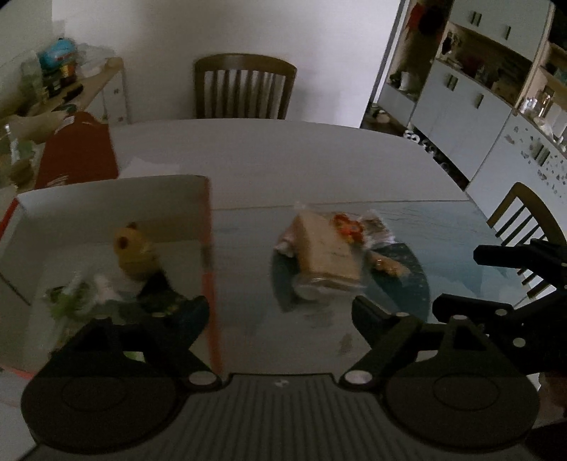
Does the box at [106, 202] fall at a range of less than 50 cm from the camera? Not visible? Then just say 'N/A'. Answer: yes
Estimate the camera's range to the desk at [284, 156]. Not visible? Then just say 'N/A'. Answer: 52 cm
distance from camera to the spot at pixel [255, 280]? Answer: 33 cm
